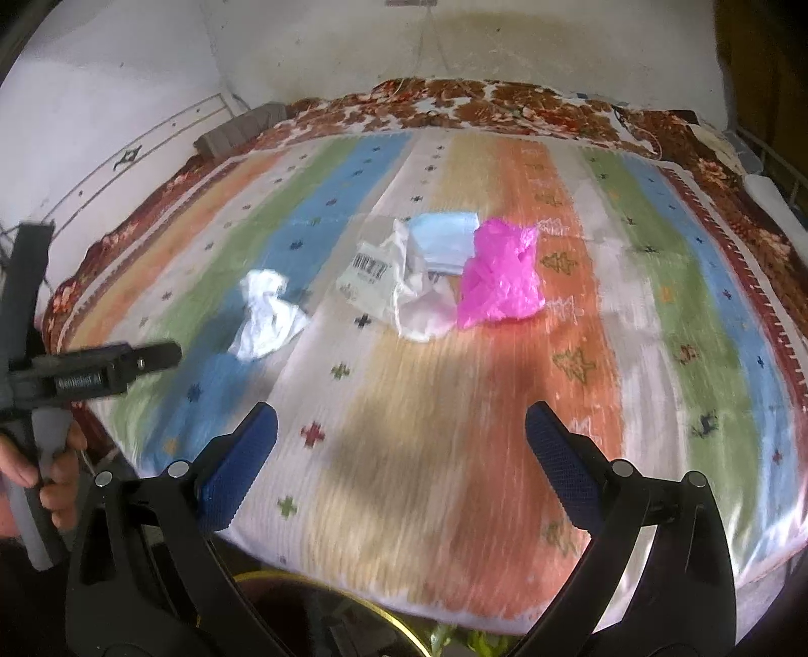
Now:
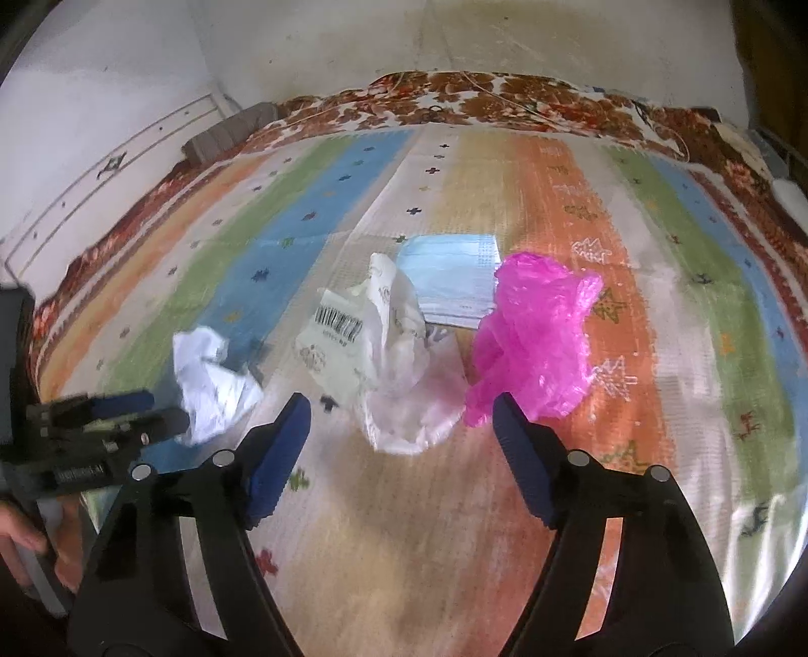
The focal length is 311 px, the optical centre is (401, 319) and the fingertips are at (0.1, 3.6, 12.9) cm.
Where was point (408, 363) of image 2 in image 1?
[418, 289]
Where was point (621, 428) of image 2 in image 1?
[570, 339]
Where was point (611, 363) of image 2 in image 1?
[563, 300]
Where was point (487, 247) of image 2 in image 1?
[470, 220]
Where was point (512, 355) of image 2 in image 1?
[486, 281]
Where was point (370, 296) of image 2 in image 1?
[396, 242]
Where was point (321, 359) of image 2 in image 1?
[356, 292]
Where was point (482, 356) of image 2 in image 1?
[466, 283]
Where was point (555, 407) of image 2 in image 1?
[515, 311]
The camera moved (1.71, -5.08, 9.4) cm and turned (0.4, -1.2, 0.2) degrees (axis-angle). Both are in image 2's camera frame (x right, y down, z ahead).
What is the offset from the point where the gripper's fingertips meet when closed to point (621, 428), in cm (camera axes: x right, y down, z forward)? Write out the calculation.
Match in image 1: (570, 339)
Lens distortion: too large to triangulate
Depth by eye ≈ 15.2 cm
Right of the camera ≈ 14.0 cm
Down from the camera ≈ 6.9 cm
Offset = (right, down, depth) - fingertips = (14.0, 6.9, 15.2) - (0.1, 3.6, 12.9) = (13.9, 3.3, 2.3) cm
Would closing now pinch that exact spot? no
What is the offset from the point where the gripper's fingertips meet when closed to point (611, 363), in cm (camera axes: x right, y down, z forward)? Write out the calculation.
Match in image 1: (563, 300)
Lens distortion: too large to triangulate
Depth by eye ≈ 18.4 cm
Right of the camera ≈ 15.0 cm
Down from the camera ≈ 3.1 cm
Offset = (right, down, depth) - fingertips = (15.0, 3.1, 18.4) - (0.1, 3.6, 12.9) = (14.9, -0.5, 5.5) cm
Would closing now pinch that exact spot? no
